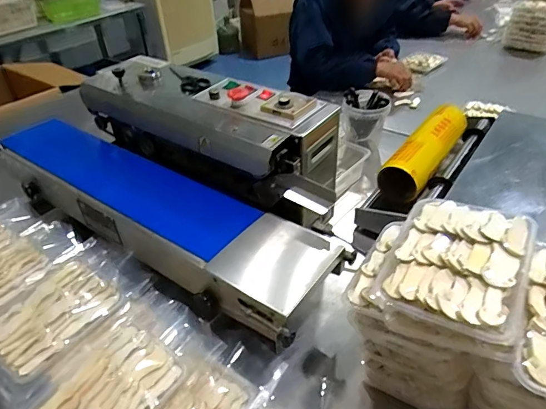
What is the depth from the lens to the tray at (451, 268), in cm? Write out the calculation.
Edge pixels: (384, 259), (526, 290)
Actual size across the line of sight ≈ 16.1 cm
Size in pixels = √((526 − 384)² + (290 − 259)²) = 145 px
Focal length ≈ 410 px
Depth = focal length × actual size / size in pixels = 410 × 16.1 / 145 = 45.5 cm
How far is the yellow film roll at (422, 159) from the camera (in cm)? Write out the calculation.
Edge pixels: (457, 106), (384, 198)
Actual size across the line of sight ≈ 26.6 cm
Size in pixels = √((457 − 384)² + (198 − 106)²) = 117 px
Depth = focal length × actual size / size in pixels = 410 × 26.6 / 117 = 93.2 cm
